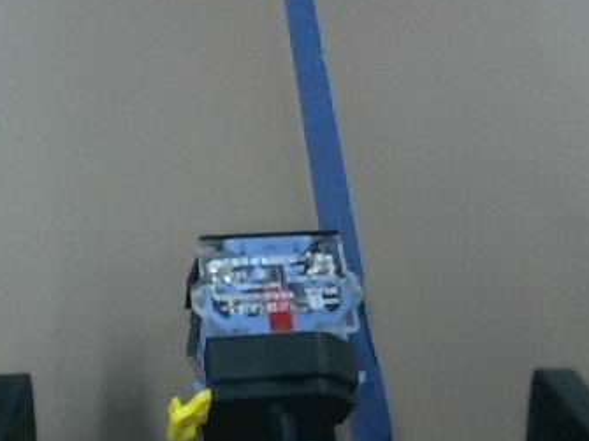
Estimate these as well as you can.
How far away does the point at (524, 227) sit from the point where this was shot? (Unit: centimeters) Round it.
I'd estimate 24 centimeters.
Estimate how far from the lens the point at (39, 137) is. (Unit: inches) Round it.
Depth: 9 inches.
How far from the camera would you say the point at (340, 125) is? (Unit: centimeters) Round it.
Roughly 24 centimeters.
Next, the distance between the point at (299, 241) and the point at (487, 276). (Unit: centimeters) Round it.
Close to 7 centimeters.
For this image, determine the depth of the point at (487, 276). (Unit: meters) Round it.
I'd say 0.23 meters.
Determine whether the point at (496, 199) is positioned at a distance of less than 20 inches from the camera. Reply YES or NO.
YES
